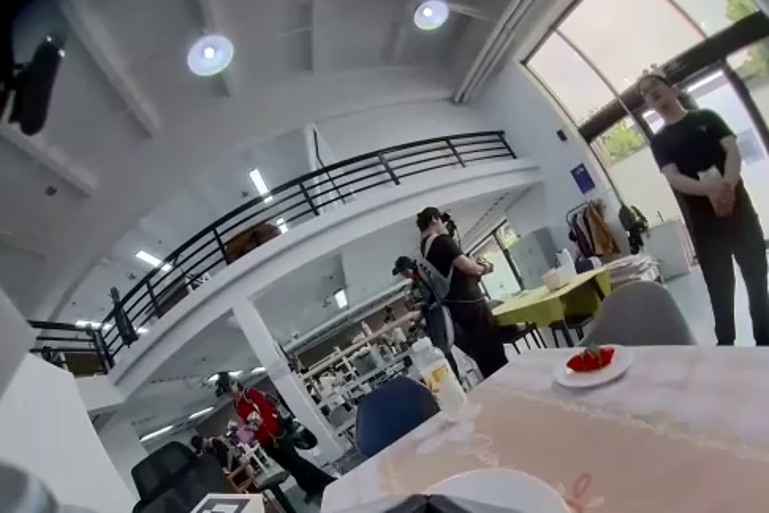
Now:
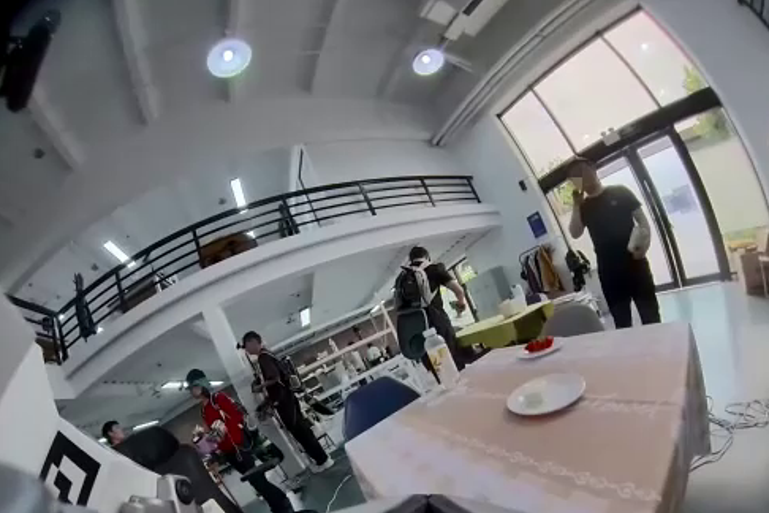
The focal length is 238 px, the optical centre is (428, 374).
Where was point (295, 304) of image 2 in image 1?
[329, 287]
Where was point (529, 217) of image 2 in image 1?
[573, 170]
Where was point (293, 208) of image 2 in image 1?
[313, 189]
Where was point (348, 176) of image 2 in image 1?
[367, 147]
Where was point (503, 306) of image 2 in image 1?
[548, 277]
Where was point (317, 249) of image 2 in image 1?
[341, 229]
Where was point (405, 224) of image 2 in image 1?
[434, 190]
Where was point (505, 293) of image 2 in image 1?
[552, 259]
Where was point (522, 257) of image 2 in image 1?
[569, 216]
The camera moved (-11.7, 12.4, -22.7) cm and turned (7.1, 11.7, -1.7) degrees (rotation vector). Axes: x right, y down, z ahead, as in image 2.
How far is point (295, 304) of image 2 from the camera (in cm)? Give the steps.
Same point in image 1: (329, 287)
Lens distortion: too large to triangulate
Depth ~ 395.1 cm
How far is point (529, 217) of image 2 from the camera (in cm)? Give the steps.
Same point in image 1: (573, 170)
Lens distortion: too large to triangulate
Depth ~ 379.2 cm
